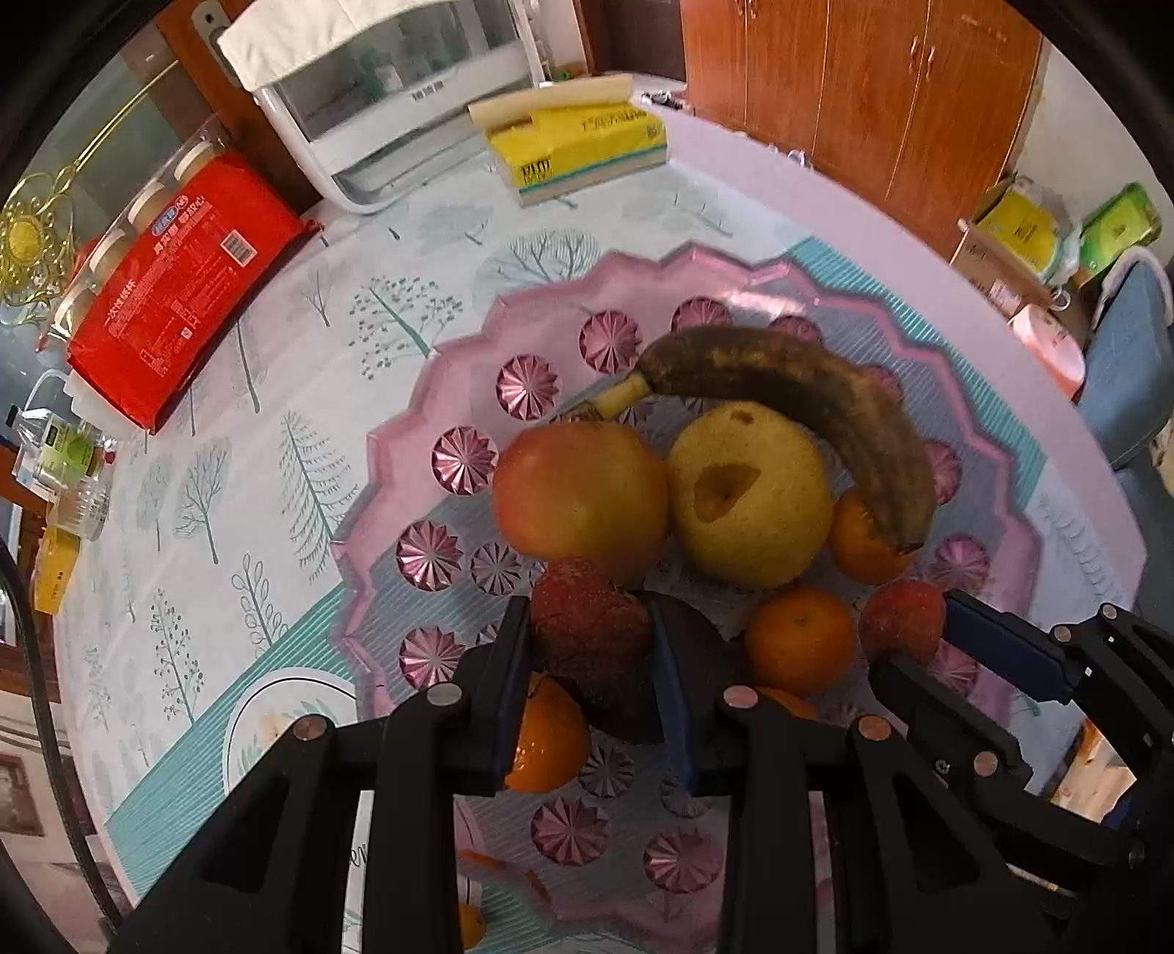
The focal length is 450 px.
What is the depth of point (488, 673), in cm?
8.5
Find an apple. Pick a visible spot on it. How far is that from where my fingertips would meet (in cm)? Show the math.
Where the fingertips would meet: pixel (583, 614), depth ≈ 13.1 cm
Apple: pixel (577, 488), depth ≈ 13.9 cm
Ahead = object depth - fingertip depth = 13.9 - 13.1 = 0.8 cm
Right of the fingertips ≈ -0.2 cm
Down from the fingertips ≈ -3.8 cm
Distance = √(ahead² + right² + down²) = √(0.8² + (-0.2)² + (-3.8)²) = 3.9 cm
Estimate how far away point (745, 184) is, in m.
0.284
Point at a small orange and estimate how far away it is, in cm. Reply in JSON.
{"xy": [800, 641], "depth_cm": 14.1}
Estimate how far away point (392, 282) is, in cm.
30.4
